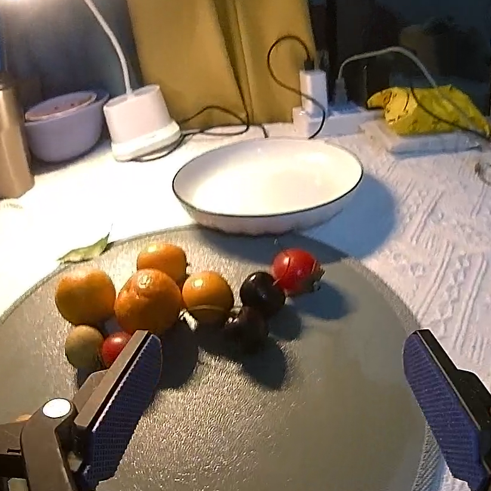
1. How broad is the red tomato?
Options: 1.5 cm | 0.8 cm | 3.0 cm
3.0 cm
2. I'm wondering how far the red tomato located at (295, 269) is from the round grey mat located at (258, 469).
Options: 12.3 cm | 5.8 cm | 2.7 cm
12.3 cm
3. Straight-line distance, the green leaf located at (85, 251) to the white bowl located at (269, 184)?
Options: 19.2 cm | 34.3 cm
19.2 cm
